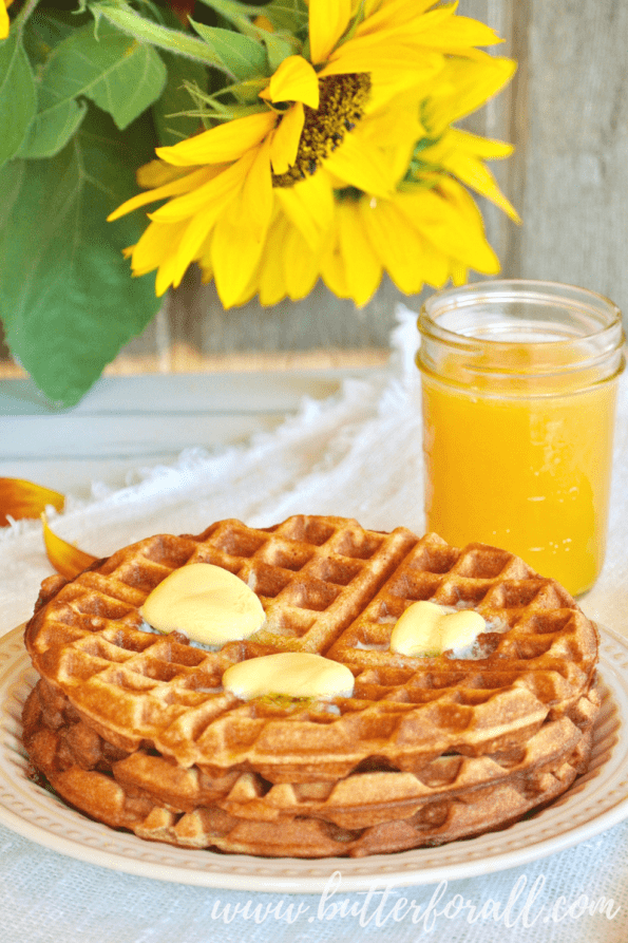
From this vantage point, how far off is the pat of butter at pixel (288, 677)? 53.8 centimetres.
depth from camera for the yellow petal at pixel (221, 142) 65.1 centimetres.
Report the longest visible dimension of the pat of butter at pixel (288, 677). 4.3 centimetres.
